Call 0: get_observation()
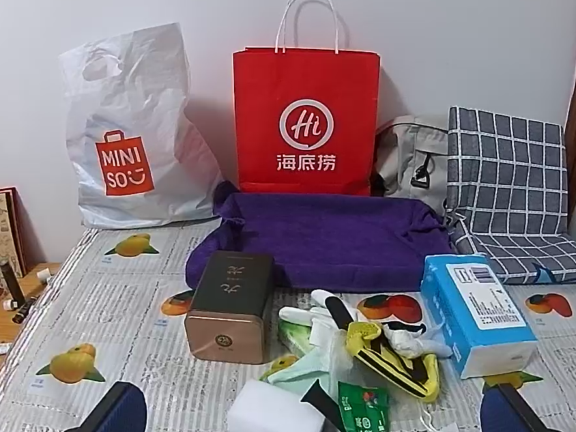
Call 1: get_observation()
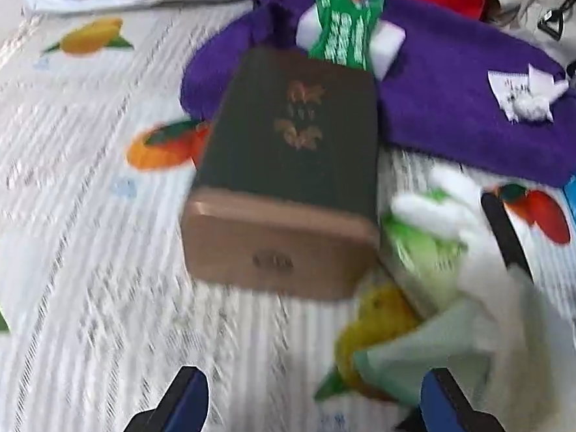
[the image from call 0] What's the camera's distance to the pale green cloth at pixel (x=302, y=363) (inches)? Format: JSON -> {"estimate_in": 15.2}
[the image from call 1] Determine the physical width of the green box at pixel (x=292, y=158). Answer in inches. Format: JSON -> {"estimate_in": 2.9}
